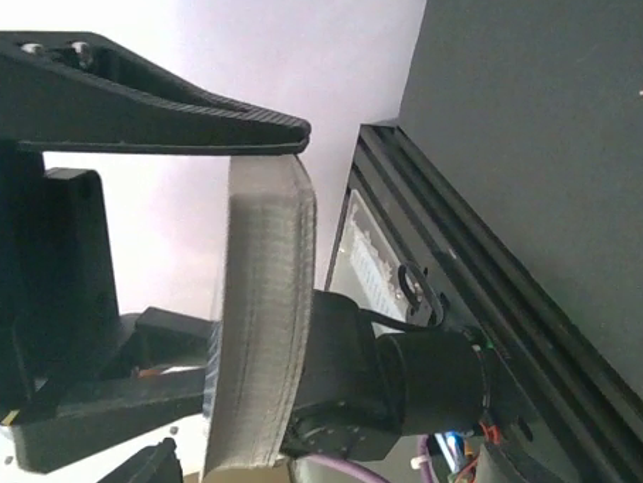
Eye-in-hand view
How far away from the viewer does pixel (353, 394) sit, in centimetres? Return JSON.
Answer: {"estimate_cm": 27.6}
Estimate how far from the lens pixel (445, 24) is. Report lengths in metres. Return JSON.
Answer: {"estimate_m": 0.421}
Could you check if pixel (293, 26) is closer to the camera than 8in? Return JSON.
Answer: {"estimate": false}
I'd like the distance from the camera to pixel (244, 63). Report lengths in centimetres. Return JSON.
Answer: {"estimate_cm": 52.4}
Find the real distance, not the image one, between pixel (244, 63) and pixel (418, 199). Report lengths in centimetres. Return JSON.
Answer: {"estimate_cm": 21.1}
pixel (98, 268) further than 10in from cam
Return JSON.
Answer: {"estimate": false}
